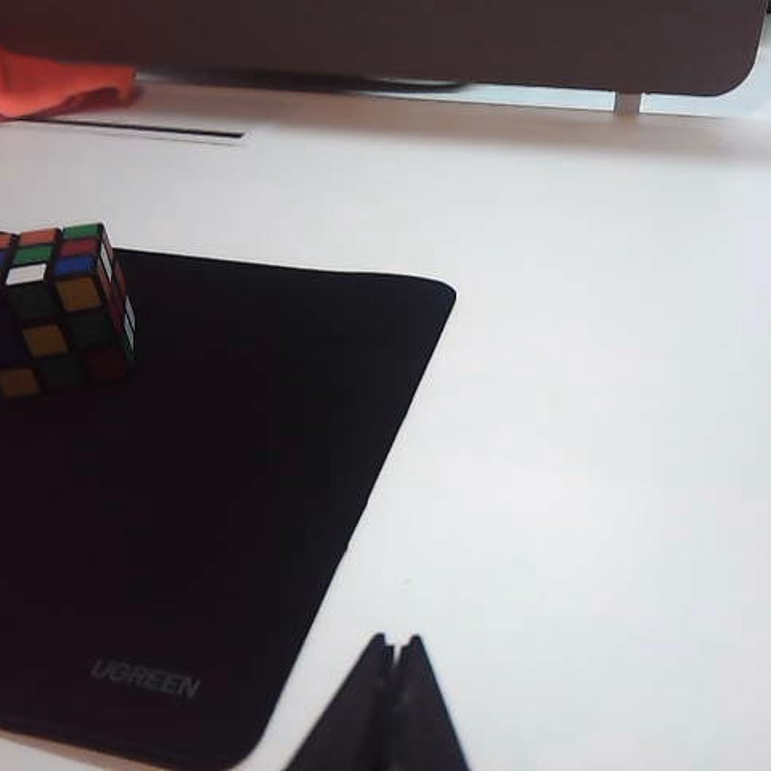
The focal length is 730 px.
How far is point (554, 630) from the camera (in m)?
0.246
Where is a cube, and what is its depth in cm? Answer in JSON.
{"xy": [44, 304], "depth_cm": 31.8}
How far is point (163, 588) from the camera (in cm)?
25.6
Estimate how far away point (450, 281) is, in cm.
43.3
